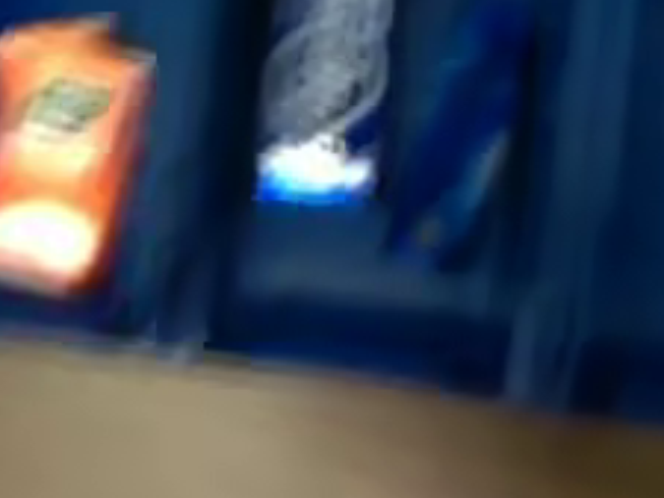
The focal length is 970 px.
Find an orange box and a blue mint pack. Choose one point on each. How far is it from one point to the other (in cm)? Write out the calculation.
Orange box: pixel (60, 81), depth: about 25.9 cm
Blue mint pack: pixel (329, 57), depth: about 27.9 cm
Difference across the image: about 7.3 cm
Depth difference = 27.9 - 25.9 = 2.0 cm
Straight-line distance = sqrt(difference across the image^2 + depth difference^2) = sqrt(7.3^2 + 2.0^2) = 7.6 cm
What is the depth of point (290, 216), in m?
0.30
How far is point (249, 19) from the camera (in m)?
0.27
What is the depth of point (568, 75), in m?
0.22
